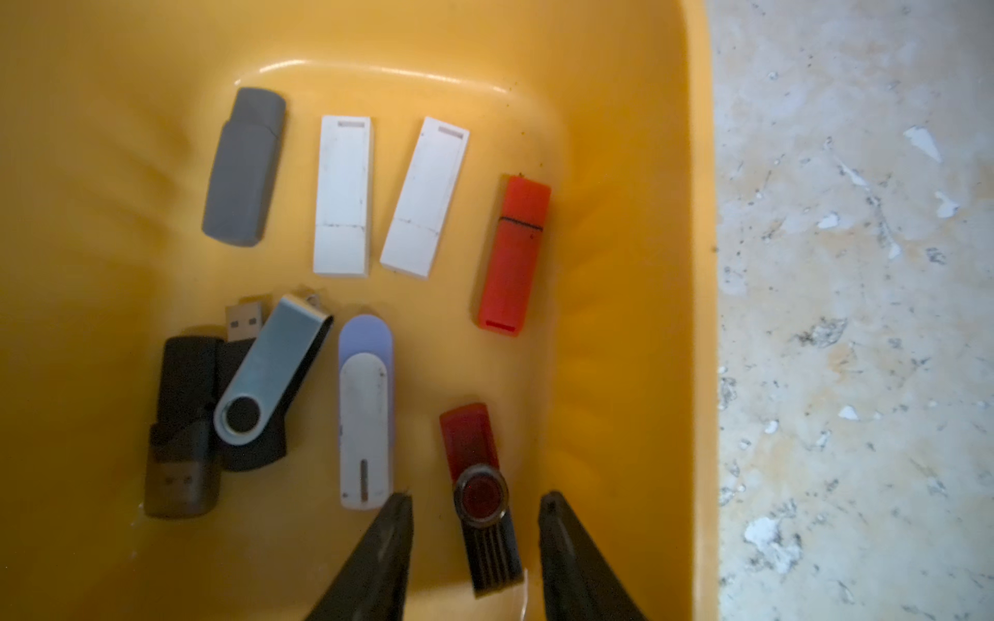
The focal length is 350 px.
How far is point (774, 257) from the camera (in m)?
0.146
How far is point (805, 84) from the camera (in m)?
0.158
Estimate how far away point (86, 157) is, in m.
0.097
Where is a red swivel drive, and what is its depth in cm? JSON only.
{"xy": [526, 197], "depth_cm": 13.3}
